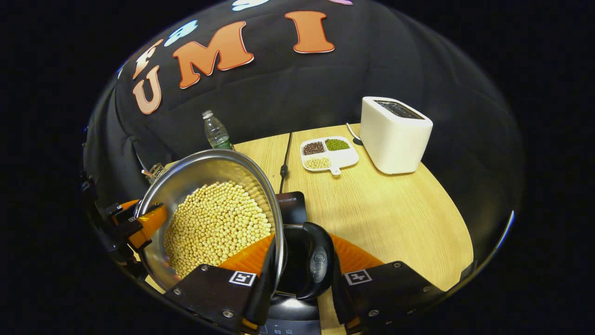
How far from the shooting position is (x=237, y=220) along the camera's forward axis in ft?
0.599

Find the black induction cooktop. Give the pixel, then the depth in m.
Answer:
(292, 207), 0.247 m

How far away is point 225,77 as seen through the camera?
0.410 m

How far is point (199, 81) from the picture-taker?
392mm

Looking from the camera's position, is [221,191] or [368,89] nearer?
[221,191]

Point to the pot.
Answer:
(195,176)

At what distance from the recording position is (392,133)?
250mm

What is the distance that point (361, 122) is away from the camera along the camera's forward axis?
41.0 centimetres

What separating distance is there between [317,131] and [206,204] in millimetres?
476

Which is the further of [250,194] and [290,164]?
[290,164]

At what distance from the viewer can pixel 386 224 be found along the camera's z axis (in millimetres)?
227

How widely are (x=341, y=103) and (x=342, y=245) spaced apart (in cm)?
60.1

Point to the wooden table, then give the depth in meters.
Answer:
(395,218), 0.231 meters

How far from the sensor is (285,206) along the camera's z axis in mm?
251

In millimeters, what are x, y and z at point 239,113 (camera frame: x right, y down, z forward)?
(-246, -271, 550)

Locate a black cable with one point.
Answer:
(284, 170)

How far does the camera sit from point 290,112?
1.876ft

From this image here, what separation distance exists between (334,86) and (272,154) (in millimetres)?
390

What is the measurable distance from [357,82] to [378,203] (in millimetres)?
525

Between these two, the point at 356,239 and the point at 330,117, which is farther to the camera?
the point at 330,117

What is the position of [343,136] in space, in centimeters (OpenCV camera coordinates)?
(16.1, -13.6, 49.6)

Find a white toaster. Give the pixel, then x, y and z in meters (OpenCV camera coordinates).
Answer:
[395,134], at (0.196, -0.082, 0.245)
